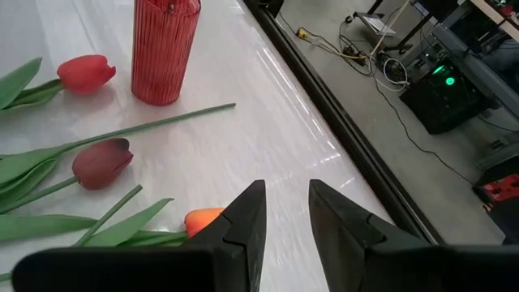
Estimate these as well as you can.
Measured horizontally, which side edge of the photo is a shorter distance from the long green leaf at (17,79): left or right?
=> left
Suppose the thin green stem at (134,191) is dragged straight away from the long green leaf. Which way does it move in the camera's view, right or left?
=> right
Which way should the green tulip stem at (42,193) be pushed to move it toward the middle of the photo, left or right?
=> right
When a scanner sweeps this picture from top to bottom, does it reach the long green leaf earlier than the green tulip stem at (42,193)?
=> yes
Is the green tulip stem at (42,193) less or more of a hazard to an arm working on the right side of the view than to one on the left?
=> less
